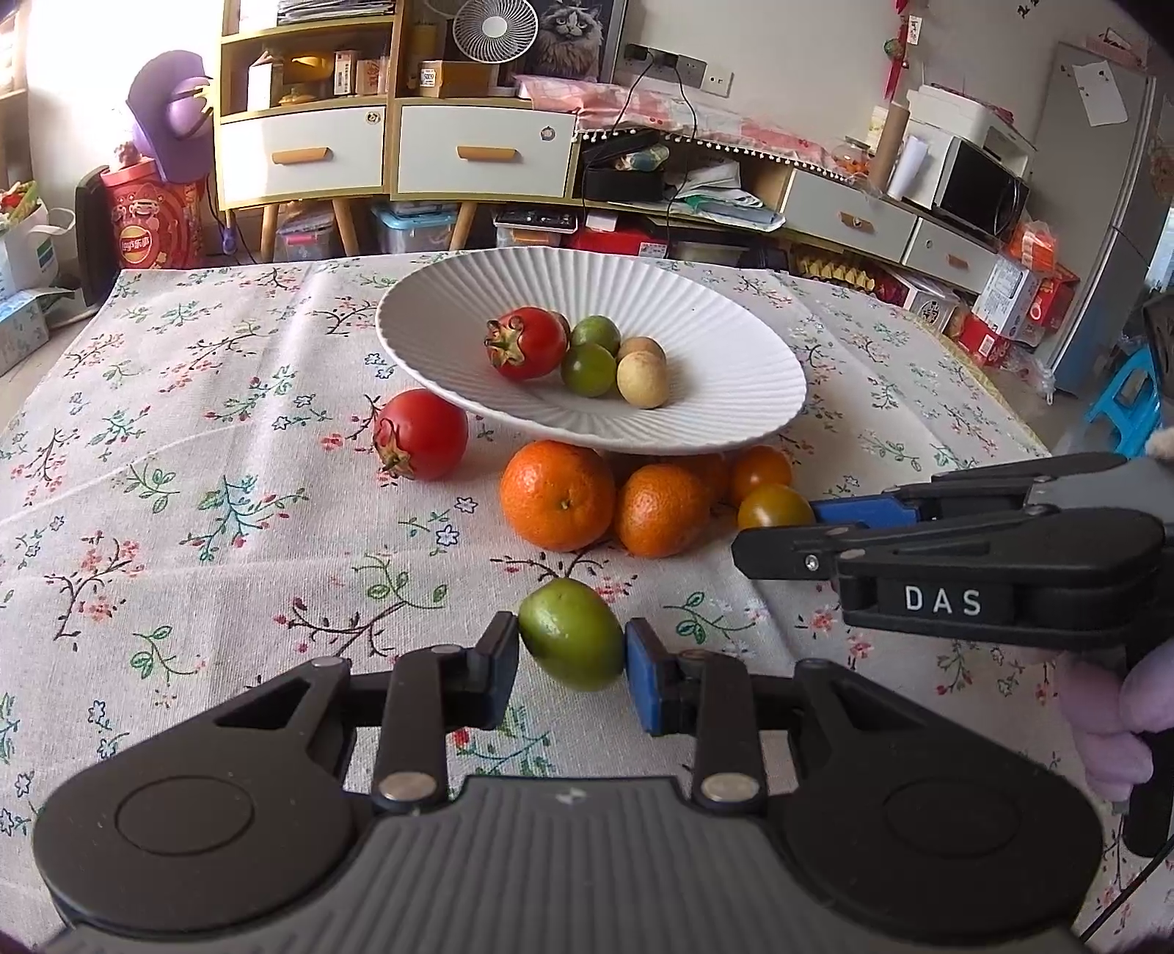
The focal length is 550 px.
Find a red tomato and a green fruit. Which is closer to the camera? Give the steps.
Red tomato: pixel (422, 435), depth ≈ 20.5 cm
Green fruit: pixel (572, 634), depth ≈ 14.3 cm
Compare the depths: 14.3 < 20.5
Closer to the camera: green fruit
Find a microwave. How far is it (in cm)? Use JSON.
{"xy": [963, 183], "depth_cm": 106.6}
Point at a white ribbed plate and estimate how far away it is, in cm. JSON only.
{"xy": [735, 379], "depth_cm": 26.7}
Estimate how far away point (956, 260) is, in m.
1.30
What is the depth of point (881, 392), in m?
0.34
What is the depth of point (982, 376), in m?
0.45
